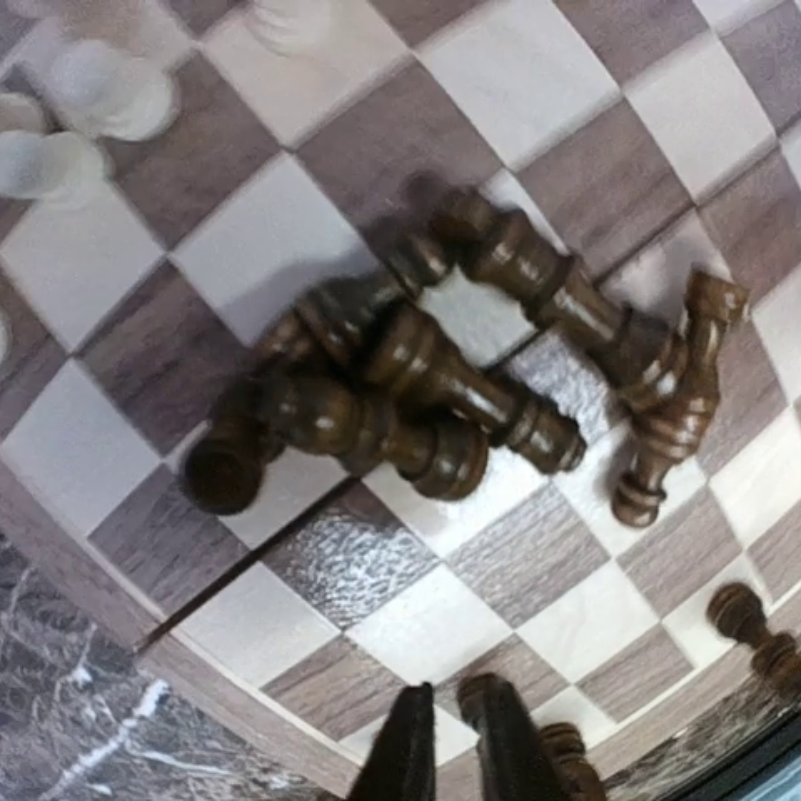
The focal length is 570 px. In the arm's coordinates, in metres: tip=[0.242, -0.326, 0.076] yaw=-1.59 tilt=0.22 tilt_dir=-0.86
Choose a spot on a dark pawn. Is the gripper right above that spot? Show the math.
Dark pawn: pixel (416, 362)
Where the gripper would land: (430, 592)
Offset right in the picture ~ -0.003 m
Offset up in the picture ~ 0.058 m
Picture right, in the arm's axes = (cos(yaw), sin(yaw)) = (cos(-1.59), sin(-1.59)) = (-0.019, -1.000)
Picture up, in the arm's axes = (-sin(yaw), cos(yaw)) = (1.000, -0.019)
Move = offset right * picture right + offset up * picture up = -0.003 * (-0.019, -1.000) + 0.058 * (1.000, -0.019) = (0.058, 0.002) m
Target = tip + move = (0.242, -0.326) + (0.058, 0.002) = (0.300, -0.324) m
Length of the move = sqrt(0.058**2 + 0.002**2) = 0.058 m
Lined up (within 0.02 m)? 0.058 >= 0.02, so no
